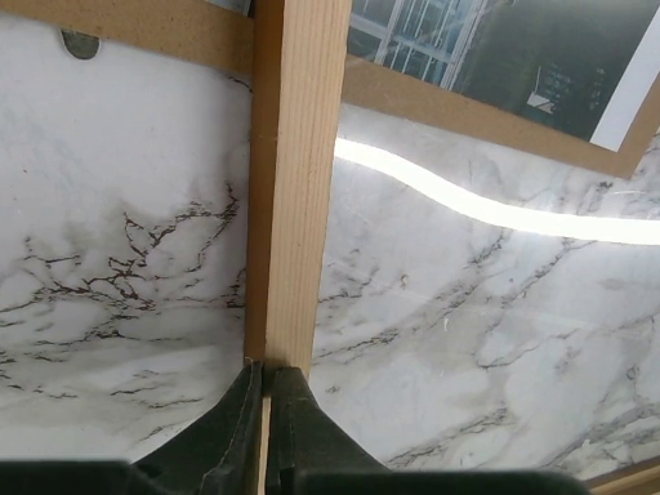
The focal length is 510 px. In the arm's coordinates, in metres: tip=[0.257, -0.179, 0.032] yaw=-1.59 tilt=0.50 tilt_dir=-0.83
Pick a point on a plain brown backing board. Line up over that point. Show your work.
Plain brown backing board: pixel (163, 29)
Where the gripper would land: (254, 346)
Offset right in the image ≈ -0.018 m
Offset up in the image ≈ 0.091 m
Image right, in the arm's axes = (cos(yaw), sin(yaw)) = (cos(-1.59), sin(-1.59)) = (-0.019, -1.000)
Image up, in the arm's axes = (-sin(yaw), cos(yaw)) = (1.000, -0.019)
Move = offset right × image right + offset up × image up = -0.018 × (-0.019, -1.000) + 0.091 × (1.000, -0.019) = (0.091, 0.016) m
Goal = tip + move = (0.257, -0.179) + (0.091, 0.016) = (0.348, -0.163) m
Length of the move = √(0.091² + 0.016²) = 0.092 m
Already lined up (within 0.02 m)? 0.092 ≥ 0.02, so no
